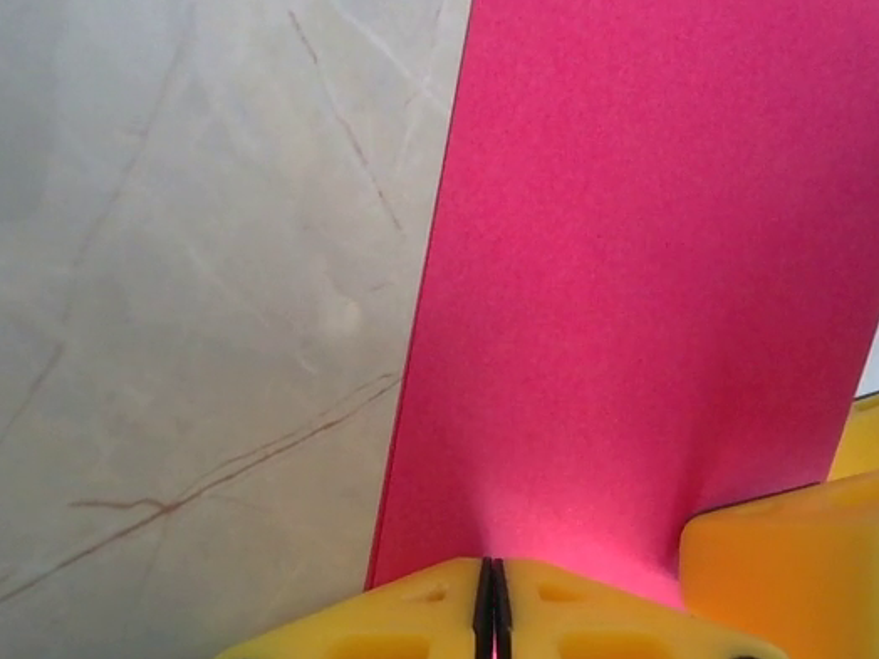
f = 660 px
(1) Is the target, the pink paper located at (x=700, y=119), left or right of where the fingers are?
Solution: Right
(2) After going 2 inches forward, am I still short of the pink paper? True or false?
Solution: False
